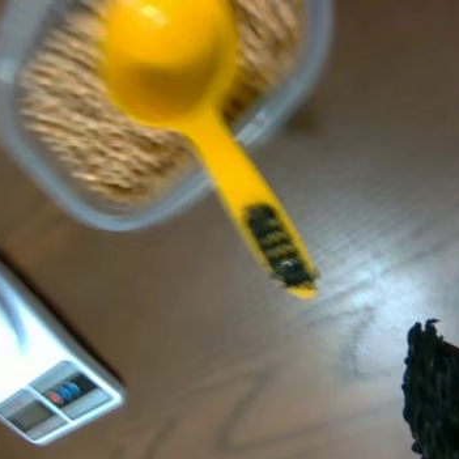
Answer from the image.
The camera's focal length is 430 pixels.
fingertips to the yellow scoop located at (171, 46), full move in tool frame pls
Left 0.004 m, up 0.068 m, forward 0.146 m.
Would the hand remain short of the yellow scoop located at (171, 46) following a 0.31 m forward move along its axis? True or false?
False.
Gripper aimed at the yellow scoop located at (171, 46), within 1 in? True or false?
False.
